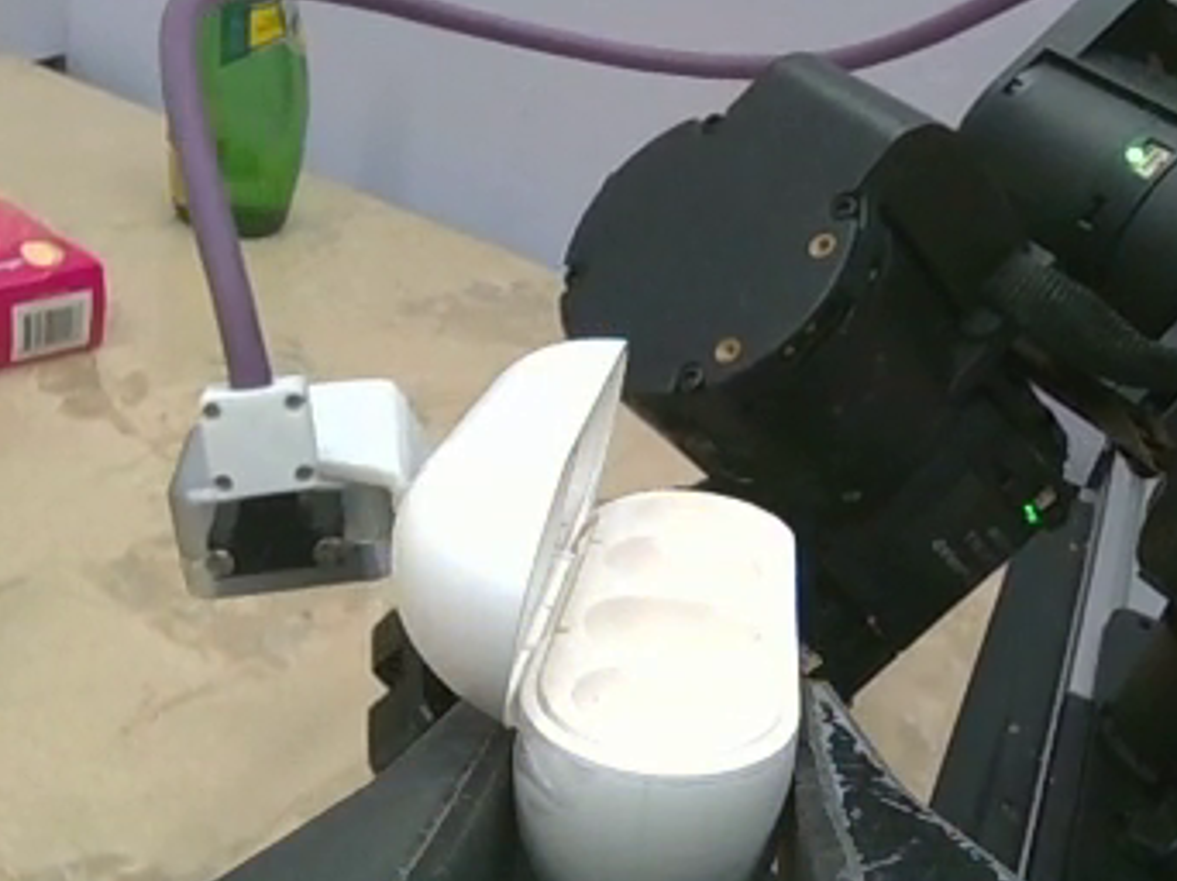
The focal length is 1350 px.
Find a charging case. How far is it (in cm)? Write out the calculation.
Location: (624, 631)
Edge pixels: (493, 382), (755, 878)
Size in pixels = sqrt((755 - 493)**2 + (878 - 382)**2) = 561 px
Actual size ~ 5.2 cm
Depth = focal length * actual size / size in pixels = 1350 * 5.2 / 561 = 12.5 cm
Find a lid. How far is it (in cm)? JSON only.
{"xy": [500, 500], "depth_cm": 11.6}
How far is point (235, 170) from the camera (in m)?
0.691
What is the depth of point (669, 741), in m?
0.110
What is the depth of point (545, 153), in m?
0.808
